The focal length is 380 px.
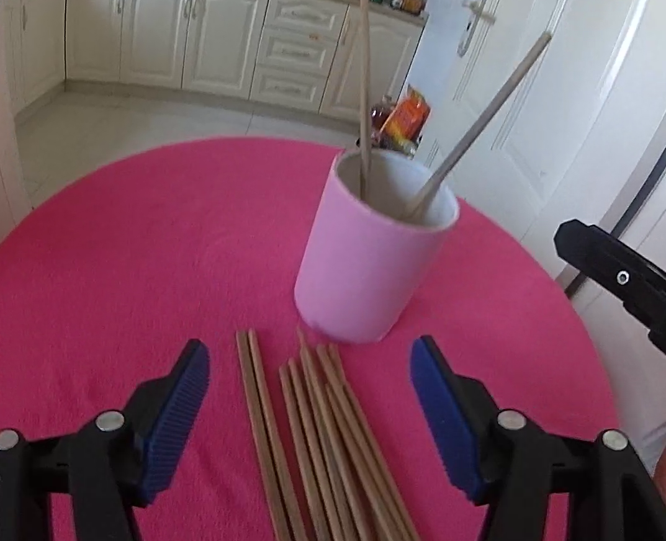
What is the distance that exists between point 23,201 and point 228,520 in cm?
41.6

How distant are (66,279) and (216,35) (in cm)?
182.0

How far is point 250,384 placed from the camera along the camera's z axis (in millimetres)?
197

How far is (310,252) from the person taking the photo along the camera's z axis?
0.227 m

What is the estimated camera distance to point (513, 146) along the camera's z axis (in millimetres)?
671

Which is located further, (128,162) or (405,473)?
(128,162)

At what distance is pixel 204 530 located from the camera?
137 millimetres

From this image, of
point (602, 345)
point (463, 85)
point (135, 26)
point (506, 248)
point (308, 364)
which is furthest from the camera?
point (135, 26)

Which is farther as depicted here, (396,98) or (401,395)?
(396,98)

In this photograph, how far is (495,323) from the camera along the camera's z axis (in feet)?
0.947

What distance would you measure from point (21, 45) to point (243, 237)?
1.817 metres

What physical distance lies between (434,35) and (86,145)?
1618 mm

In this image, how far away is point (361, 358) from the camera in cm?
23.3

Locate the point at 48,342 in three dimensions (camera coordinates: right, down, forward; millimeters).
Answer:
(-157, 43, 167)

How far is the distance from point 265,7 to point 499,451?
6.318 ft

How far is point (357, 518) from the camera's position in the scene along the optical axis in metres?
0.160

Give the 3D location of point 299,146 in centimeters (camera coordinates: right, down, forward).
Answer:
(-3.5, -13.3, 39.3)

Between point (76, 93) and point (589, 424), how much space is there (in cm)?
240.7

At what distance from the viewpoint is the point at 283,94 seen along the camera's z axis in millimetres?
1821

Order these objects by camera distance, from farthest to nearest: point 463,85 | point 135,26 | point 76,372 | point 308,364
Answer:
point 135,26 > point 463,85 > point 308,364 > point 76,372

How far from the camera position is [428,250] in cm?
19.0

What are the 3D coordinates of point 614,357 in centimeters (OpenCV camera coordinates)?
(40.1, 12.9, 42.4)

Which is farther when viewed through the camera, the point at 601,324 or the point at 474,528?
the point at 601,324
